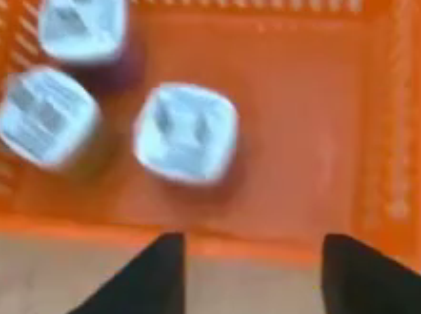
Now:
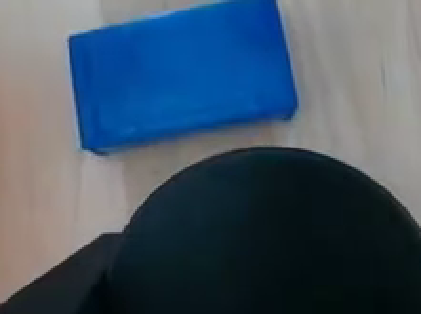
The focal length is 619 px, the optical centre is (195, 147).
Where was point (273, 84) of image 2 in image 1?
out of view
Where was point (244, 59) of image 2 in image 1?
out of view
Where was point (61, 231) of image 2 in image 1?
out of view
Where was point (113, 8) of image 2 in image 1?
out of view
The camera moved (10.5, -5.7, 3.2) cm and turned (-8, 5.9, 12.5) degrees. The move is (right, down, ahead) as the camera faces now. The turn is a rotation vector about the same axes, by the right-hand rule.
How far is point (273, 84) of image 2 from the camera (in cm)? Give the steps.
In image 1: out of view, so can't triangulate
Depth by eye ≈ 16.5 cm
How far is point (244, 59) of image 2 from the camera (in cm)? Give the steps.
In image 1: out of view, so can't triangulate
Depth by eye ≈ 16.7 cm
